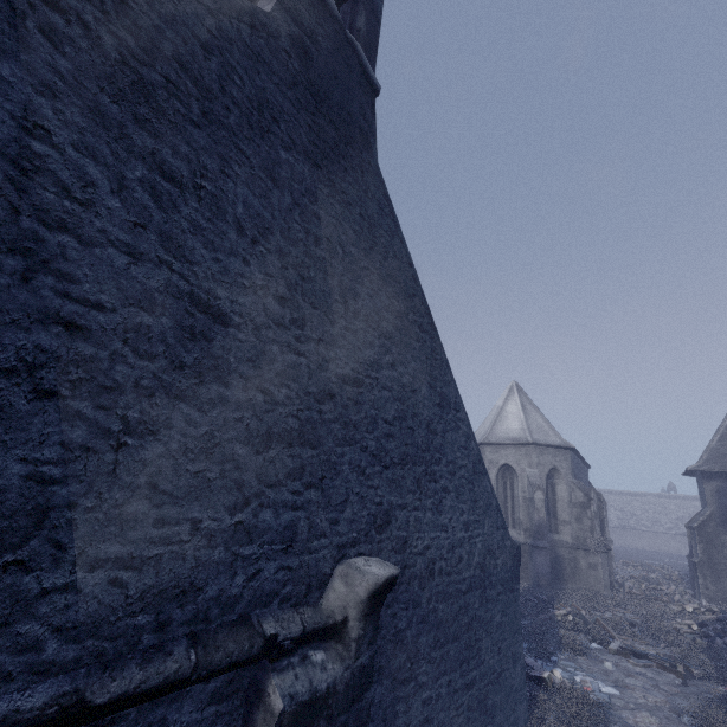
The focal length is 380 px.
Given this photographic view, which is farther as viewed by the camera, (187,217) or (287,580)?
(287,580)

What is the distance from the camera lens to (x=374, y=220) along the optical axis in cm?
497

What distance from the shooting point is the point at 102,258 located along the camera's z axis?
217cm

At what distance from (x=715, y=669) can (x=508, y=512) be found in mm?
11055

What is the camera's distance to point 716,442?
76.2ft

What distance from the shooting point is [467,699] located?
17.6 ft

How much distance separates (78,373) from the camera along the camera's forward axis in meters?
2.02

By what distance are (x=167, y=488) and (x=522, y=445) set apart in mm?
22792

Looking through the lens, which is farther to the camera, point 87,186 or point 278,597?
point 278,597

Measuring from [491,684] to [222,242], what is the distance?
740 centimetres

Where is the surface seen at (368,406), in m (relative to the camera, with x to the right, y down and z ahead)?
(0.06, 0.49, 4.35)

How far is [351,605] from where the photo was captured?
3419 mm

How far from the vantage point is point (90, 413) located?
205 cm

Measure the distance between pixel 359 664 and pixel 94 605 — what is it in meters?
2.37

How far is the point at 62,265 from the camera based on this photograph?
199 cm

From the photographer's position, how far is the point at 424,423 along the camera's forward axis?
17.5ft

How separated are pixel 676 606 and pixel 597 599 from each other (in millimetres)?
3092

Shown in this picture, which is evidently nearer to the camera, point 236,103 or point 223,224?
point 223,224

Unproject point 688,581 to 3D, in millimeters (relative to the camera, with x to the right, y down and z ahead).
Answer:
(22759, 15299, 26967)

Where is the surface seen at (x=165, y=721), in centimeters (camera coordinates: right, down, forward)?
(-119, 214, 229)

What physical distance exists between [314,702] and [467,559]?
361 cm

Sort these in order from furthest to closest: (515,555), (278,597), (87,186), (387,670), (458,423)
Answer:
1. (515,555)
2. (458,423)
3. (387,670)
4. (278,597)
5. (87,186)

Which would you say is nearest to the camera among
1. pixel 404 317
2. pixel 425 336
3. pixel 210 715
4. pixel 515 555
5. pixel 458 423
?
pixel 210 715
